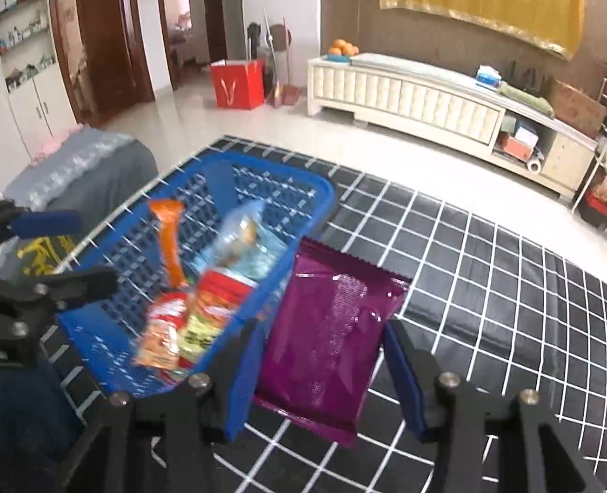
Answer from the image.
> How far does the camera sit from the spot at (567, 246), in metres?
The spot at (567, 246) sits about 0.926 metres away.
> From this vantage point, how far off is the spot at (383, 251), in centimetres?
It's 40.8 centimetres away.
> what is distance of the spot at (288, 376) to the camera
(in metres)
About 0.121 metres.
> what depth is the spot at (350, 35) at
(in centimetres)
Estimated at 152.1 centimetres.
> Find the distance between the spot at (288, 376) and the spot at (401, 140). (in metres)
Around 1.626 metres, point to point.
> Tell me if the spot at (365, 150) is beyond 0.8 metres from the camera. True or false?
true
